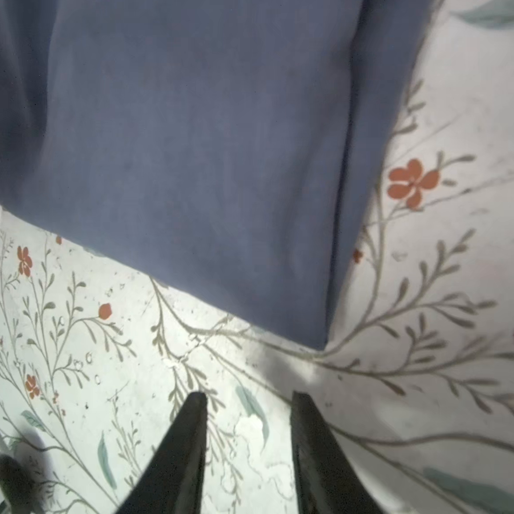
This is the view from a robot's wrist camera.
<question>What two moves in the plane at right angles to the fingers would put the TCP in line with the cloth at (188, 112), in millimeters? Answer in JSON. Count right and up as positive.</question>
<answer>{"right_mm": -21, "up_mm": 79}</answer>
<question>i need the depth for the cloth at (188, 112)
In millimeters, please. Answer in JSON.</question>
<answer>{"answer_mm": 101}</answer>
